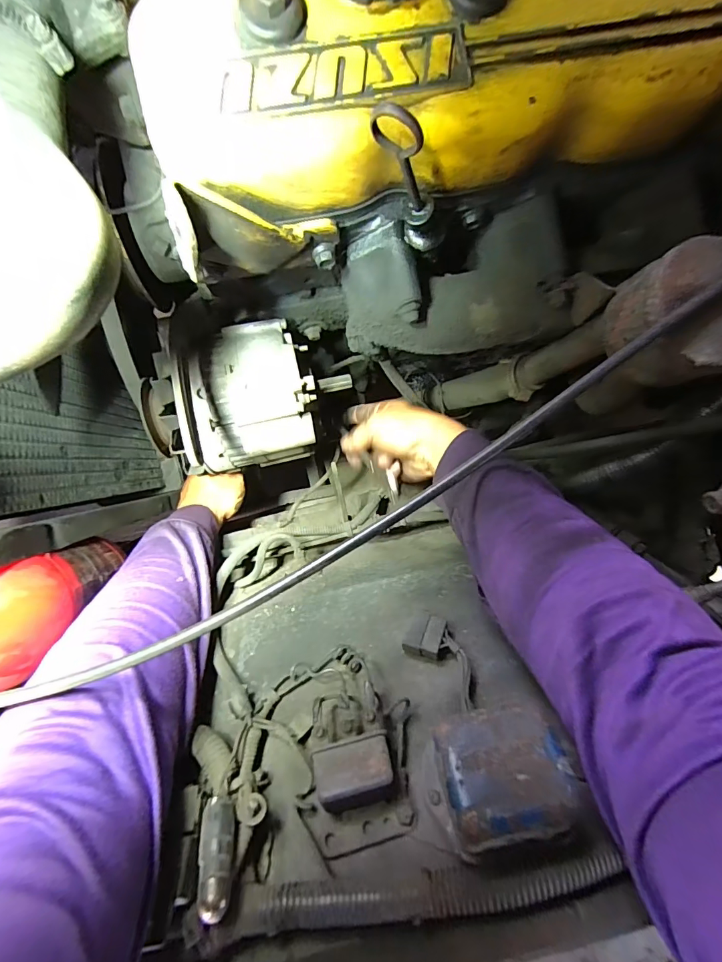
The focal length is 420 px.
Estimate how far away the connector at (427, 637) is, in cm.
32.6
